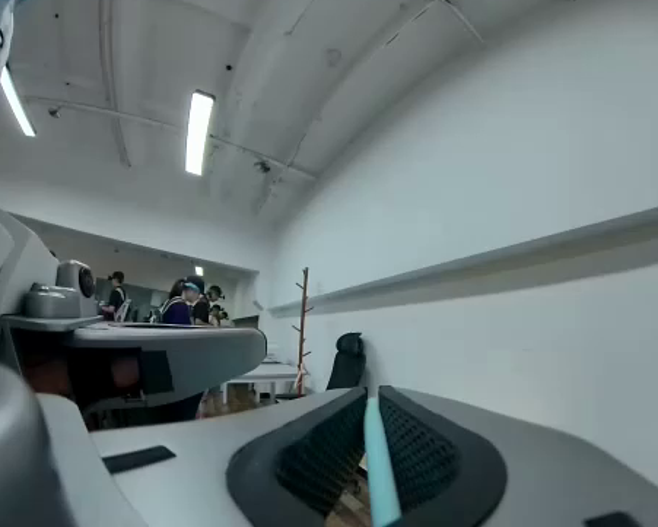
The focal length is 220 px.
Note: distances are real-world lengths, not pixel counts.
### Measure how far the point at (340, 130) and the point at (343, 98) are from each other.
around 38cm

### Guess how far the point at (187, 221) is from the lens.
around 352cm

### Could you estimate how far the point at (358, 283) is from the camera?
around 159cm

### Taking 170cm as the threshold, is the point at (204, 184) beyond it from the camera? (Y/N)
Y

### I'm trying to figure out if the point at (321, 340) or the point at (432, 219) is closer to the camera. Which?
the point at (432, 219)

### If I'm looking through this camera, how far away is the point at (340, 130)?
around 223cm

